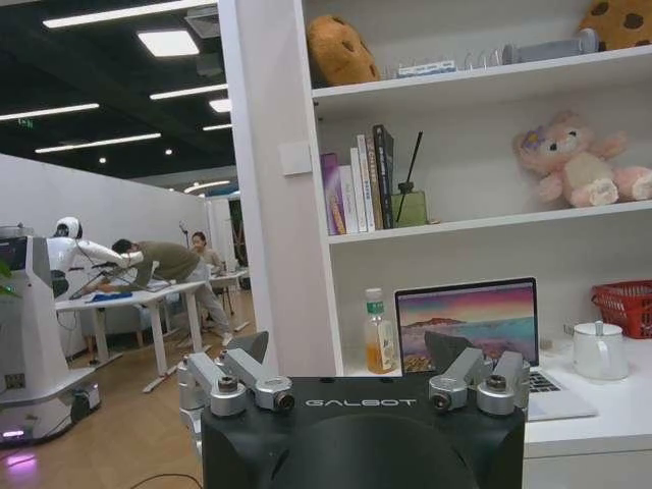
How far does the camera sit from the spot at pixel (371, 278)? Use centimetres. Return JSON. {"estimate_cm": 118.8}
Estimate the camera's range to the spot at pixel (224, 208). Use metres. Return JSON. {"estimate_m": 5.374}
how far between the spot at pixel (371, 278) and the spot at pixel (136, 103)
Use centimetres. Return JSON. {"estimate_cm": 613.6}
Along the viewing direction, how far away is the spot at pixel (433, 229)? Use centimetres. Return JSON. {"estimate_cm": 93.5}
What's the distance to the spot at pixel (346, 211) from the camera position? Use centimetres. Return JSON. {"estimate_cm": 100.1}
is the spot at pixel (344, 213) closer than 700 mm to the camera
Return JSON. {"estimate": false}
